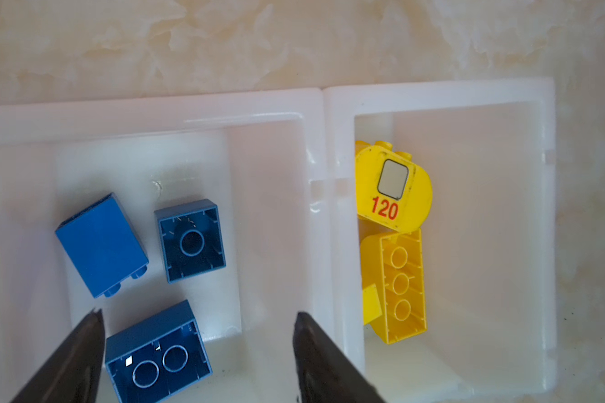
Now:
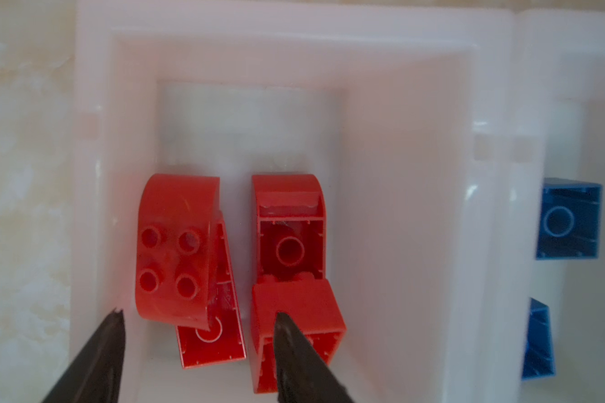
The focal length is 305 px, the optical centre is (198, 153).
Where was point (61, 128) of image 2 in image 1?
out of view
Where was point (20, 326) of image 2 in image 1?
out of view
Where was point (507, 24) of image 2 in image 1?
out of view
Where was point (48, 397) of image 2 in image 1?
on the gripper
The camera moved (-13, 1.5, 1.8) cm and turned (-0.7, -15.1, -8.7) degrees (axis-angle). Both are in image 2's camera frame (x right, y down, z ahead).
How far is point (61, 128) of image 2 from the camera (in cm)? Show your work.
Match in image 1: out of view, so can't triangulate
Depth ≈ 16.8 cm
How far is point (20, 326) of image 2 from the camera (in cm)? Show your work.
Match in image 1: out of view, so can't triangulate
Depth ≈ 17.6 cm
